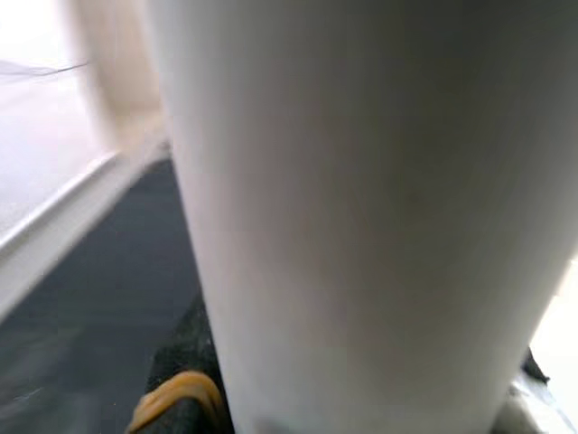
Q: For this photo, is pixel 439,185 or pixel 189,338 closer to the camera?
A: pixel 439,185
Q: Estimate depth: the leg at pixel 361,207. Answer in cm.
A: 4.2 centimetres
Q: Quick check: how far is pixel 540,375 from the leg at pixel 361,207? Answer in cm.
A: 5.0 centimetres
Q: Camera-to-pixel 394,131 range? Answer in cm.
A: 3.9 centimetres
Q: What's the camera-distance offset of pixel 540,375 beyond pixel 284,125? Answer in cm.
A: 2.2 centimetres
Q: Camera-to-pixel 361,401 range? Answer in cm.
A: 5.8 centimetres
